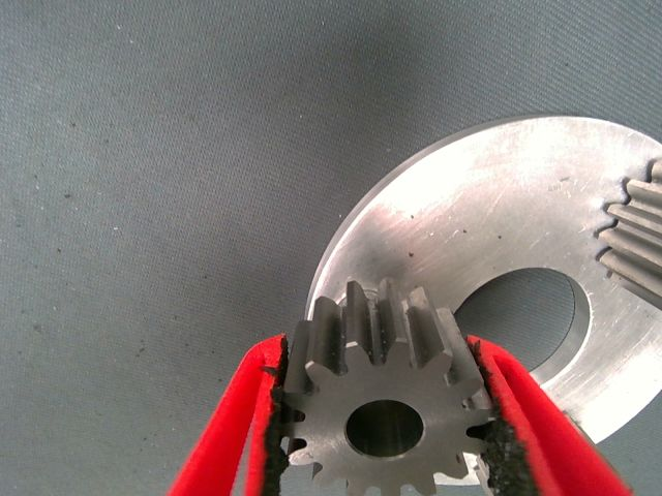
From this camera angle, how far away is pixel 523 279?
133mm

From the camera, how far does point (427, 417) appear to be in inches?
2.99

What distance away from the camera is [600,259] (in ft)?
0.408

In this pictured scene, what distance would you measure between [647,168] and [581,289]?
4.1 centimetres

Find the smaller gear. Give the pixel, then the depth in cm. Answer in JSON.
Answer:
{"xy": [386, 408], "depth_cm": 8.6}

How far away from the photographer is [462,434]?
0.077 meters

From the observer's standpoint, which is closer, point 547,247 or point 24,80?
point 24,80

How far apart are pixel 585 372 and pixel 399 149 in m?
0.108

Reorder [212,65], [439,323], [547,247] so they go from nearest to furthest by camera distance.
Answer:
[439,323] → [212,65] → [547,247]

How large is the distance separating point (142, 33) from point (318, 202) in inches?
2.34

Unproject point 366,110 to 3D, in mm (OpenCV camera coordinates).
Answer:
(8, -38, 108)

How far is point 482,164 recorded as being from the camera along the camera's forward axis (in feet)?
0.366

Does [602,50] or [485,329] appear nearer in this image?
[602,50]

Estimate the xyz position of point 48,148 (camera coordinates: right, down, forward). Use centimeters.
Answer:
(-7.4, -2.7, 10.2)

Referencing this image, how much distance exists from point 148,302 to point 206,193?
39 millimetres

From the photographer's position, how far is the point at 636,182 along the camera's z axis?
0.372 feet

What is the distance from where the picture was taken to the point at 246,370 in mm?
79

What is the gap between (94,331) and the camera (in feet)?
0.403
